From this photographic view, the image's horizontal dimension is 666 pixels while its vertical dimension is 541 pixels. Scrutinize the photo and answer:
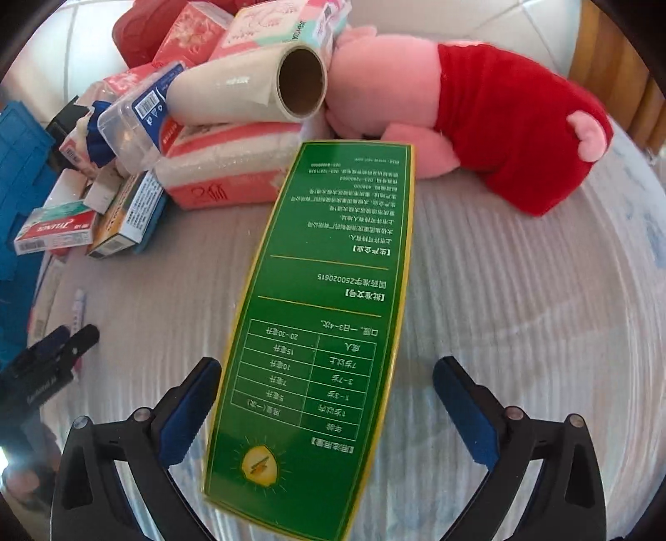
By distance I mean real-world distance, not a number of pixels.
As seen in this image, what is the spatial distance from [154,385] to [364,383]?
0.140m

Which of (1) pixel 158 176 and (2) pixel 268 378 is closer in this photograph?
(2) pixel 268 378

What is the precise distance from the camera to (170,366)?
0.434ft

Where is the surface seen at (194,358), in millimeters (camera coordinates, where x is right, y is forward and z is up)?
(-78, 131, -43)

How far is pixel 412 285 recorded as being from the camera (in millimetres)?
123

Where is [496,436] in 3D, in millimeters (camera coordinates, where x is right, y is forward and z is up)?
(50, 55, -46)

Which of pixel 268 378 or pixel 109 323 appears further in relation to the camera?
pixel 109 323

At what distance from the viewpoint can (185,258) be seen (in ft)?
0.519

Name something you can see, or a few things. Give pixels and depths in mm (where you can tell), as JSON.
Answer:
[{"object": "long green medicine box", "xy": [316, 325], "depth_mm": 87}, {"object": "cardboard core", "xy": [250, 92]}]

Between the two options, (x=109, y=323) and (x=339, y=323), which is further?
(x=109, y=323)

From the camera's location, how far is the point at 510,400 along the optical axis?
9.2cm

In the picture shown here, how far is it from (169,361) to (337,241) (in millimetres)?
127

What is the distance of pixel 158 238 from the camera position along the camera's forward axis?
174 millimetres

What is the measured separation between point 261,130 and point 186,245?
0.096 meters

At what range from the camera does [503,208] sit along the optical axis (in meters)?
0.127

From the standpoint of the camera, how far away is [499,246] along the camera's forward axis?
0.120m

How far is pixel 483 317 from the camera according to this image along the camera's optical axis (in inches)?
4.31

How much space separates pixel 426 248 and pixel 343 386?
0.086 metres
